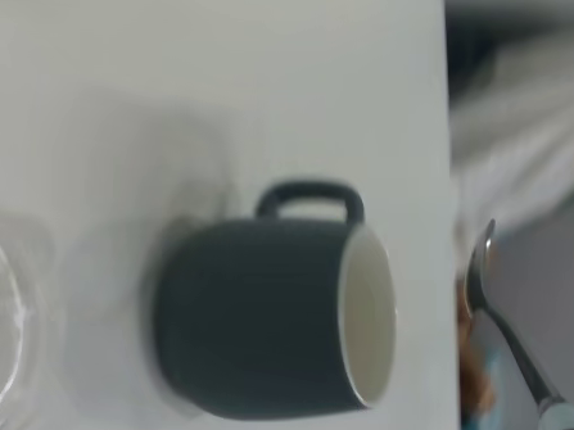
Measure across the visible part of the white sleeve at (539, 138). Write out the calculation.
Physical span: about 21.0 cm
Edge pixels: (494, 62), (571, 193)
Apparent span = sqrt((571 - 494)^2 + (193 - 62)^2) = 152 px
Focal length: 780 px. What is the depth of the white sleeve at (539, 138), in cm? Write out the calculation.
Depth = focal length * physical span / apparent span = 780 * 21.0 / 152 = 107.8 cm
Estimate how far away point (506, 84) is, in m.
1.03
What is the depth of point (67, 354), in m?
0.30
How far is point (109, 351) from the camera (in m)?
0.32
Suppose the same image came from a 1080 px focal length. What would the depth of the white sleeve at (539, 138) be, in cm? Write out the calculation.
Depth = focal length * physical span / apparent span = 1080 * 21.0 / 152 = 149.2 cm
